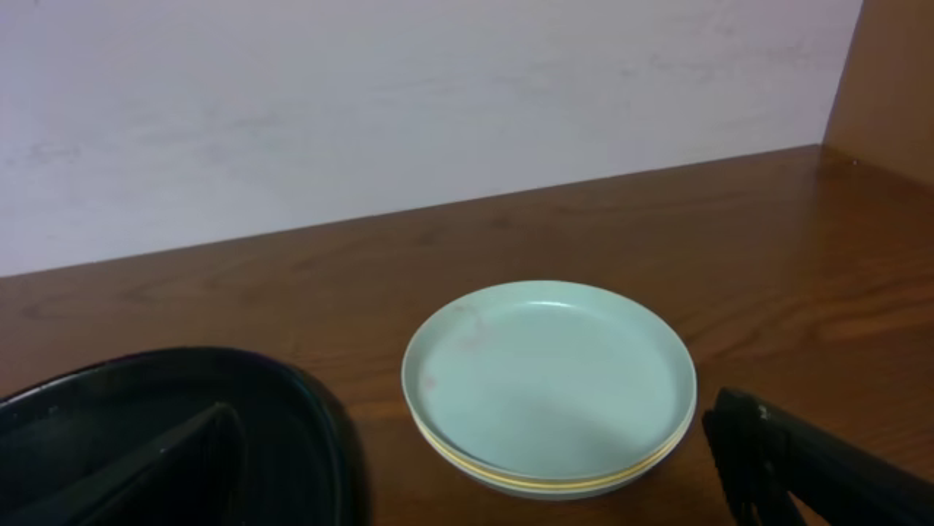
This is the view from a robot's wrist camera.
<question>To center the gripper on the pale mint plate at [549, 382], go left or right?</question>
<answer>right</answer>
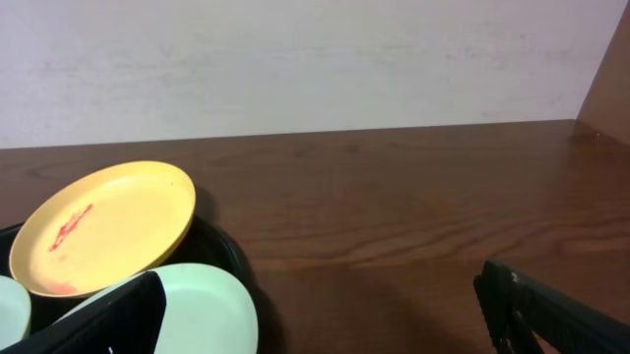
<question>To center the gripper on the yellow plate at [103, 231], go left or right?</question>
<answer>left</answer>
